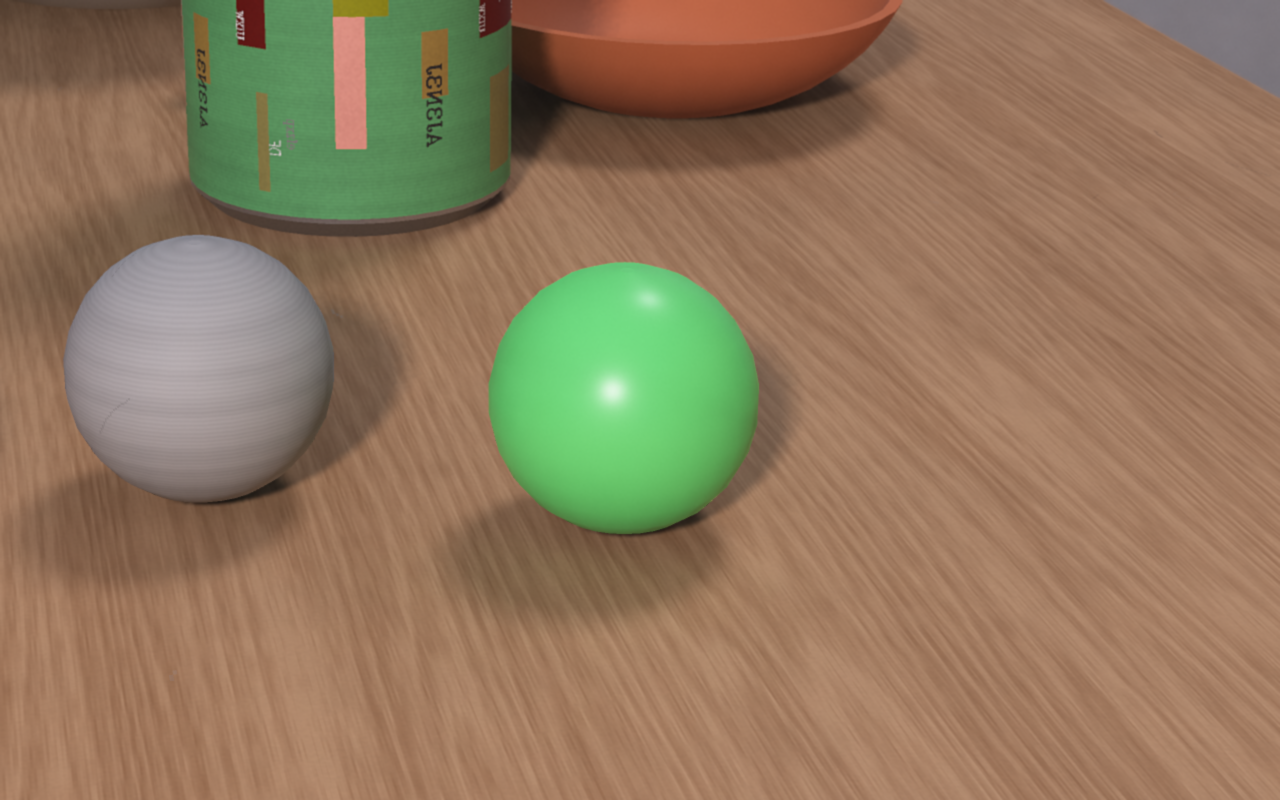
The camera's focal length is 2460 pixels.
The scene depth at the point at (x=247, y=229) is 48.8 cm.
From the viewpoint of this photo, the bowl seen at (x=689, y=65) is 53.5 cm away.
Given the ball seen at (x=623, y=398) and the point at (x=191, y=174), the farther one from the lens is the point at (x=191, y=174).
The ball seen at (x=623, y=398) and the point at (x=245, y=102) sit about 16.3 cm from each other.
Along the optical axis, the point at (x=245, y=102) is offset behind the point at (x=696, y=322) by 12.6 cm.
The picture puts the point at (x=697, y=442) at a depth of 34.6 cm.
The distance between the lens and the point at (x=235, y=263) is 35.7 cm.
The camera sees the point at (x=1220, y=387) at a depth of 42.5 cm.
